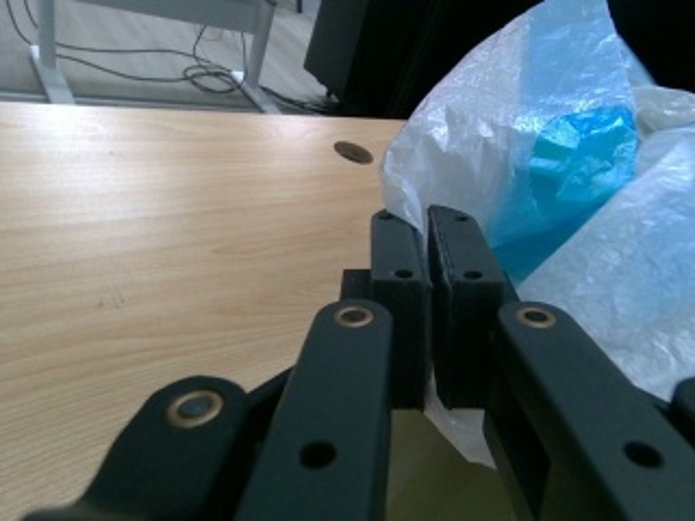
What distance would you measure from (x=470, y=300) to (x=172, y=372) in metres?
0.225

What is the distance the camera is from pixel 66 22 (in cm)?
201.4

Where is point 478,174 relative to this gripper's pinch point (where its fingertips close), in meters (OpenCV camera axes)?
(0.027, -0.023, 0.039)

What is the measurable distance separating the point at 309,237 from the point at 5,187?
0.685 feet

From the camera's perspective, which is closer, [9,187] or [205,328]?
[205,328]

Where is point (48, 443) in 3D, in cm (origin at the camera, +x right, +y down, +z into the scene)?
(-13.2, 8.2, 22.2)

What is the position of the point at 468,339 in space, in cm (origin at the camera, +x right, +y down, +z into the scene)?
(2.2, 1.5, 8.5)

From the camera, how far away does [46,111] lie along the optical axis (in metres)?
0.415

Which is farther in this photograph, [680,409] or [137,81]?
[137,81]

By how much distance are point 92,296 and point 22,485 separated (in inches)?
4.36

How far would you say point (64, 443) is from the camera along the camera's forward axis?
0.223 meters

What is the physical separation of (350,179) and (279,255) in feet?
0.545

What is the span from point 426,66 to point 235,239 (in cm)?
144.2

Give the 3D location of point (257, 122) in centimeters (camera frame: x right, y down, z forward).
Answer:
(-9.8, -15.3, 53.2)

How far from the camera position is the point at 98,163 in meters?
0.386

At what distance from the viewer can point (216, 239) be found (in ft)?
1.185

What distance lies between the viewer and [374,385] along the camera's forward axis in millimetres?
62

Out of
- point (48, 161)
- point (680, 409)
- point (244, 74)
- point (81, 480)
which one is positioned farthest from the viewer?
point (244, 74)

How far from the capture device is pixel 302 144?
0.528 meters

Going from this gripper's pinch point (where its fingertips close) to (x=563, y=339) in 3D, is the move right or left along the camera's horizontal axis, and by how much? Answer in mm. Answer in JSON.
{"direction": "right", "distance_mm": 17}

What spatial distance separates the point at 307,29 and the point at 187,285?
330.7cm

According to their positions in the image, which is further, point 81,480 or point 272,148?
point 272,148

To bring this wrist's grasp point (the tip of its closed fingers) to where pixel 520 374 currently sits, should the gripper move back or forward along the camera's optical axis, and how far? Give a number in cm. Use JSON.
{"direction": "back", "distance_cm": 4.2}

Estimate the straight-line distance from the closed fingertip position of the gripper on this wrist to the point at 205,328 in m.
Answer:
0.219

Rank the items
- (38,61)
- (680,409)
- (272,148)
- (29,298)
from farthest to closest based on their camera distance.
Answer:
(38,61), (272,148), (29,298), (680,409)

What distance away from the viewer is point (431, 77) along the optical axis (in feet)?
5.332

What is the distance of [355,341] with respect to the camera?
0.228 ft
